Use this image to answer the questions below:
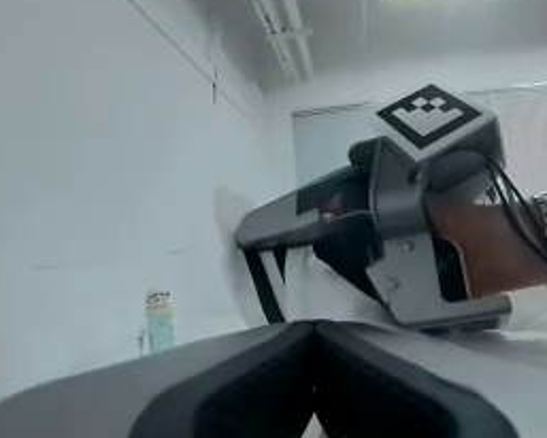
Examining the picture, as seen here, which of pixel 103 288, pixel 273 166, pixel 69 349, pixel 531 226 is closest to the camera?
pixel 531 226

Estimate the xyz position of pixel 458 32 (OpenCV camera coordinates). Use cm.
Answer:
(205.3, -205.1, 283.5)

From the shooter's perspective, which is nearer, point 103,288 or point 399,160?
point 399,160

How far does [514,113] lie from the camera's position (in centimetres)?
274.6

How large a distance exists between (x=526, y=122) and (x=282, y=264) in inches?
149.25

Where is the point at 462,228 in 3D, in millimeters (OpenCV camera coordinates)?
(118, 9, 182)

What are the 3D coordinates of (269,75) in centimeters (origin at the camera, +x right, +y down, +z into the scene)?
(-7.2, -160.7, 337.3)

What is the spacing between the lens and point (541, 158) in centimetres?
267.9

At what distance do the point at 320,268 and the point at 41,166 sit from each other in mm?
945

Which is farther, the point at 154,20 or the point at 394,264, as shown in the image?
the point at 154,20

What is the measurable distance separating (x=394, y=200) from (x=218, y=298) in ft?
6.074

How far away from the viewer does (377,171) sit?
0.186 m

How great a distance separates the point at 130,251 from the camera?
122.0 cm

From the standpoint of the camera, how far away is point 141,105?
4.277 feet

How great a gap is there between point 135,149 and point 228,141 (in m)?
1.057

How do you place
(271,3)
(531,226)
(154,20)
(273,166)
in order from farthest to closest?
1. (273,166)
2. (271,3)
3. (154,20)
4. (531,226)

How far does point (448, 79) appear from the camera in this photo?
9.550ft

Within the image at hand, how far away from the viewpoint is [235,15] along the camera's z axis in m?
2.589

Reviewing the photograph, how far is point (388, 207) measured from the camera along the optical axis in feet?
0.573

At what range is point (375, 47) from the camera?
10.102ft

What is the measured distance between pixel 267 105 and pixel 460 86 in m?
2.144

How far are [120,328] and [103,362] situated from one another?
0.455 feet

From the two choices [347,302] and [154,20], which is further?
[154,20]
